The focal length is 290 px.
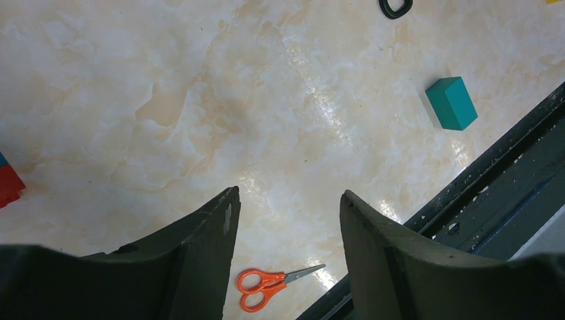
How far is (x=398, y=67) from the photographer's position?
0.935ft

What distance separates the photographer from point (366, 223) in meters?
0.098

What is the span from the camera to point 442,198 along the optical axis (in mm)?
337

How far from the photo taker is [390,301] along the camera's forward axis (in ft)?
0.243

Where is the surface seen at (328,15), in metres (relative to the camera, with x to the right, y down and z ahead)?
(0.036, -0.128, 0.252)

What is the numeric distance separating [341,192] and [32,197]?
25.2cm

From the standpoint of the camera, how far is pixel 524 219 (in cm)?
38.0

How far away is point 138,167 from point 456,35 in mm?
334

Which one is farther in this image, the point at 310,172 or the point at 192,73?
the point at 310,172

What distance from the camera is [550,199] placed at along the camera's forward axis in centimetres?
38.9

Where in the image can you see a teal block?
(452, 103)

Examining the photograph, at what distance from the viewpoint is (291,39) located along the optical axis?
24.6cm

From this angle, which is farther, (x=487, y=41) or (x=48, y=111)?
(x=487, y=41)

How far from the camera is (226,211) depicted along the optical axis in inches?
4.67

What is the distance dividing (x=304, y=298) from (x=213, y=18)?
275mm

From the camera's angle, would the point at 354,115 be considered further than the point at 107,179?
Yes

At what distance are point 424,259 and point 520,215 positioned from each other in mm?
420

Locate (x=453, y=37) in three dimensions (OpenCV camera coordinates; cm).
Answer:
(17.5, -12.9, 30.0)
